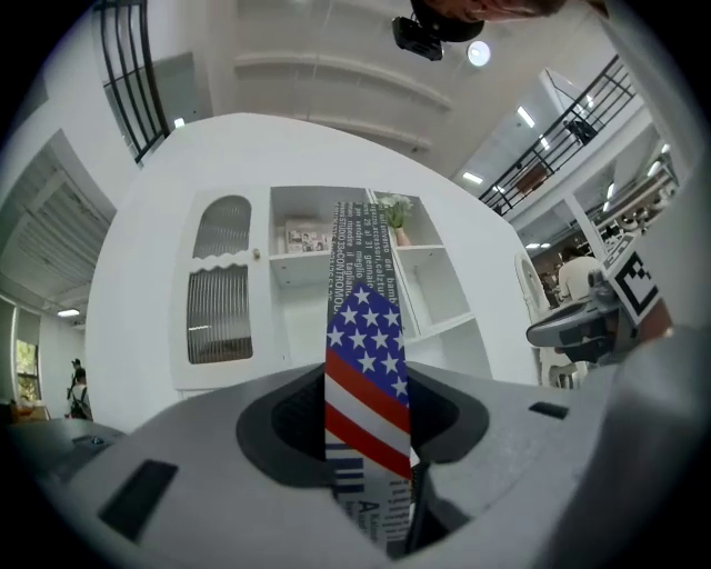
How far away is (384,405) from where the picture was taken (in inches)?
3.04

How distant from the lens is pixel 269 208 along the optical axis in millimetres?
490

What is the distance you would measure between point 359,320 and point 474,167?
18.711ft

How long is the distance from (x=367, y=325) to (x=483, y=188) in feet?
21.346

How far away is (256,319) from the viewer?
14.23 inches

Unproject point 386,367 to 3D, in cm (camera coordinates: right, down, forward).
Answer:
(1.6, 4.7, 8.6)

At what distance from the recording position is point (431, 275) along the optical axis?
755 millimetres

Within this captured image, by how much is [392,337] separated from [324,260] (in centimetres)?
46.1

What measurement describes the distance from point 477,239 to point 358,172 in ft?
3.522

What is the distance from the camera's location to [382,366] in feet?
0.284

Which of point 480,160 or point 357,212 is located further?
point 480,160

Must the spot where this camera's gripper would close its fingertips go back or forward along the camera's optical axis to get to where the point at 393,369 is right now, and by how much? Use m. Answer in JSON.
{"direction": "back", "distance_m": 0.024}

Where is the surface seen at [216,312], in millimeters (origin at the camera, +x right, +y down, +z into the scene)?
(-354, 76, 343)

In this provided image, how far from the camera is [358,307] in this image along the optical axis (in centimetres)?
9.8

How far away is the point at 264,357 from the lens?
0.339 meters

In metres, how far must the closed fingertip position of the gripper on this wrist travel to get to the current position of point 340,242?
0.083

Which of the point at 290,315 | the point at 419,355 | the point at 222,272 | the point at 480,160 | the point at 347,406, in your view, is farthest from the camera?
the point at 480,160

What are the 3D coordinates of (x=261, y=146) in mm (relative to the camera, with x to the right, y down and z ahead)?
(-680, -970, 896)

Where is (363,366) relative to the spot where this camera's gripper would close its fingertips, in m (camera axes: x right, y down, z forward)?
(-0.005, -0.008, -0.024)

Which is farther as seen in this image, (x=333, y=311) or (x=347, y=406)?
(x=333, y=311)

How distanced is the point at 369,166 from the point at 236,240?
1.105m

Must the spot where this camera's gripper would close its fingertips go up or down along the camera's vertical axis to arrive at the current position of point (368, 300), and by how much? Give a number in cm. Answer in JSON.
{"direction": "up", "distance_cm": 4.2}

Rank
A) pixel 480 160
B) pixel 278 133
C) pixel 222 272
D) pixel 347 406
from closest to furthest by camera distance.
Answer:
pixel 347 406 → pixel 222 272 → pixel 278 133 → pixel 480 160

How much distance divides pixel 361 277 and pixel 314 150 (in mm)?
1350

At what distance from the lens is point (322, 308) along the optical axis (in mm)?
663

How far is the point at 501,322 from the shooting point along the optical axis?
0.934 metres

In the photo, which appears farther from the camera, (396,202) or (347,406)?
(396,202)
